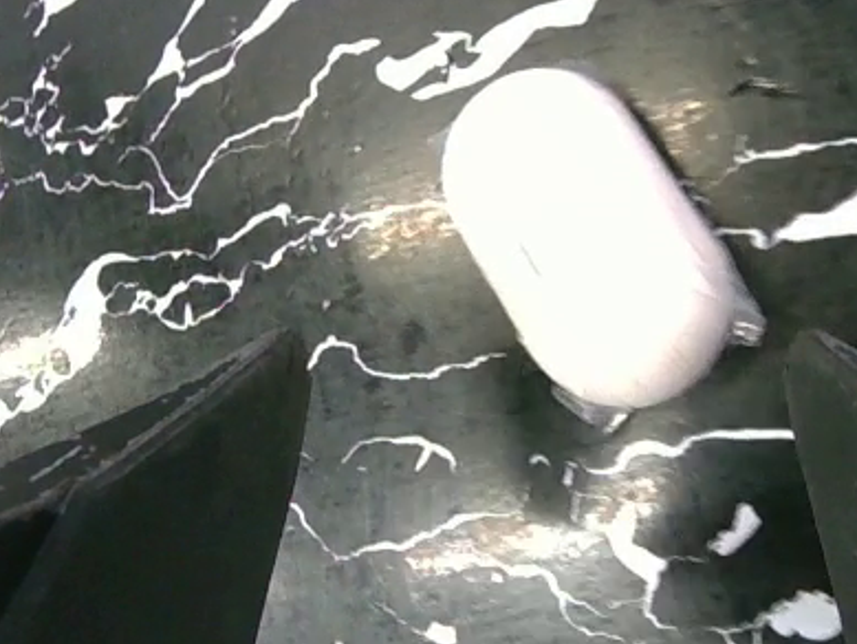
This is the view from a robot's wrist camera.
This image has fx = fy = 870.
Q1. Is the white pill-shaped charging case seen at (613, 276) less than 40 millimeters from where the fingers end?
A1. Yes

